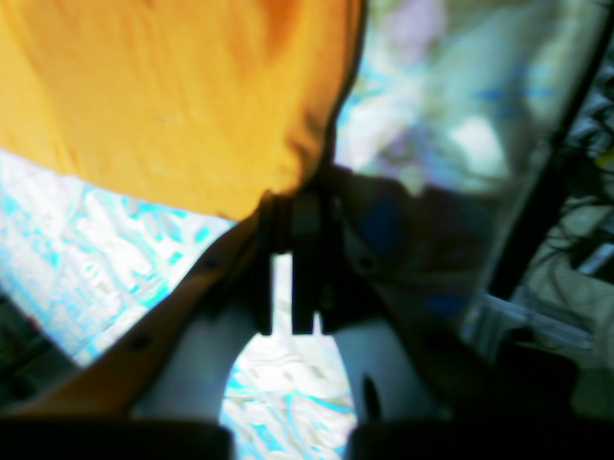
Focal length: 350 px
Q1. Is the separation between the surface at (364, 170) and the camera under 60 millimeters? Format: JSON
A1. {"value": false}

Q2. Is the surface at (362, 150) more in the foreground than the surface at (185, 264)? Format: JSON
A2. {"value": true}

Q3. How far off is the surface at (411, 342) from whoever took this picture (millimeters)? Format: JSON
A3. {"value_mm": 64}

